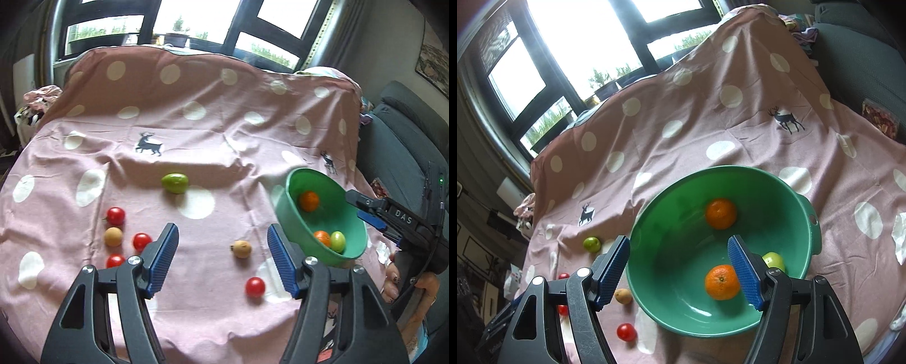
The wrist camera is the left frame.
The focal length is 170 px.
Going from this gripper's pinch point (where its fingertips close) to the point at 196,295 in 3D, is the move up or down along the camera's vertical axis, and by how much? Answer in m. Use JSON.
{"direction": "down", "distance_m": 0.108}

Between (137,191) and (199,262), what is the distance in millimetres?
157

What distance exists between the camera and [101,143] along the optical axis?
287 millimetres

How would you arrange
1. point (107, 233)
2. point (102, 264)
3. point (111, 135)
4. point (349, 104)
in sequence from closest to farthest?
1. point (102, 264)
2. point (107, 233)
3. point (111, 135)
4. point (349, 104)

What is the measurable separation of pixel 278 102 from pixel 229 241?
535mm

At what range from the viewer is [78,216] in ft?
0.593

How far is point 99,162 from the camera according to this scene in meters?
0.256

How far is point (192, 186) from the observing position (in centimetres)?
31.3

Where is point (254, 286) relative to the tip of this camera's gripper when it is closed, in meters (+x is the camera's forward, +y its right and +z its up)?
(0.060, 0.037, -0.097)

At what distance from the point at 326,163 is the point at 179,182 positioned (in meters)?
0.516

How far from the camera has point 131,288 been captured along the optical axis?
5.5 cm

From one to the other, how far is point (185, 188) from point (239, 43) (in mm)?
1247

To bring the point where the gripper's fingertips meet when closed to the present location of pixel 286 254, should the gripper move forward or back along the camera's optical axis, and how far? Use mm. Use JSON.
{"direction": "back", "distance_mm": 45}

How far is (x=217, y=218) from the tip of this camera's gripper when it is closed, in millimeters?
151

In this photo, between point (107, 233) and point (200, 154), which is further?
point (200, 154)

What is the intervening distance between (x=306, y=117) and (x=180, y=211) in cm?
56.5

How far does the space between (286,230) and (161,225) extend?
7.52 inches

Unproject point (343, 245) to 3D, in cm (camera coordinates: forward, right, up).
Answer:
(26.8, 23.4, -12.2)

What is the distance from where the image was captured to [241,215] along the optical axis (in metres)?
0.292

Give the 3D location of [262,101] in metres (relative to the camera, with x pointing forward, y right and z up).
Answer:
(0.560, 0.134, 0.293)

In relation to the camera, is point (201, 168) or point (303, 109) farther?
point (303, 109)

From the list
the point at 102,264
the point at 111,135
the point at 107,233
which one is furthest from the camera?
the point at 111,135

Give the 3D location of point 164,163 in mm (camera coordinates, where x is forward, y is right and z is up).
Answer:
(288, -108, 34)

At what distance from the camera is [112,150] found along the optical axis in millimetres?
269

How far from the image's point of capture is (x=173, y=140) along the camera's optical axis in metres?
0.387

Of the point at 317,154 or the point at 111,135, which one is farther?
the point at 317,154

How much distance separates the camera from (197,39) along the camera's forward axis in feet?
2.933
